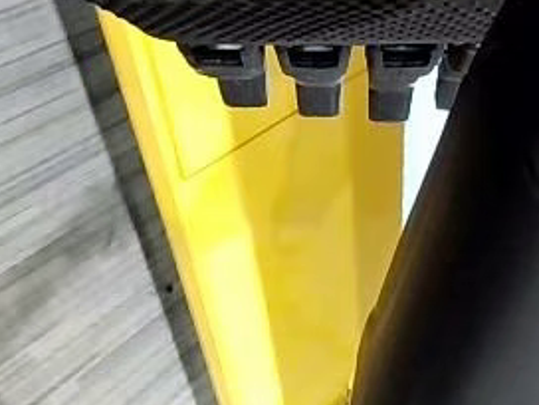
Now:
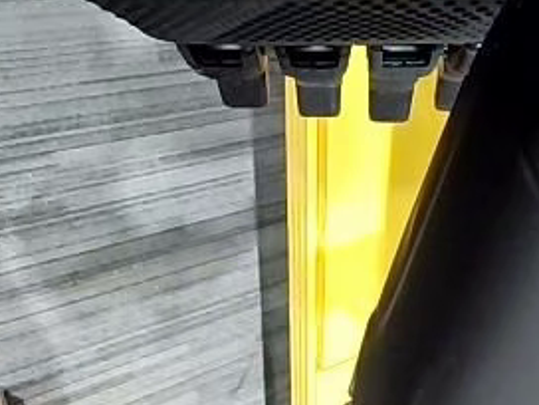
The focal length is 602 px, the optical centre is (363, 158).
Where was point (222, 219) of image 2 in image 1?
[36, 63]
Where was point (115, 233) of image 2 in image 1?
out of view
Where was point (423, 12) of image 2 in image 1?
on the gripper
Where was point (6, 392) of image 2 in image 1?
out of view
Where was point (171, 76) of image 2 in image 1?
out of view
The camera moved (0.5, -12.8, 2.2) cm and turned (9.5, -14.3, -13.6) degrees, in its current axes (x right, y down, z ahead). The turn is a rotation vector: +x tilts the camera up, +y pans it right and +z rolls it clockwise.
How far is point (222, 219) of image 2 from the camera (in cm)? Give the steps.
Match in image 1: (36, 63)
Lens distortion: small
Without the rotation = (36, 63) rotated by (-9.5, 14.3, 13.6) degrees = (230, 118)
Disparity in y = 118 - 219 = -101 px
Pixels from centre = 118 - 158 = -40 px
Depth = (focal length × move down - pixels from centre × move ahead) / disparity = (602 × (-12.8) - (-40) × 2.2) / (-101) = (-7705.6 - (-88)) / (-101) = -7617.6 / (-101) = 75.4 cm
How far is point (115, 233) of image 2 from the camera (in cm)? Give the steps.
Match in image 1: out of view, so can't triangulate
Depth ≈ 69.3 cm
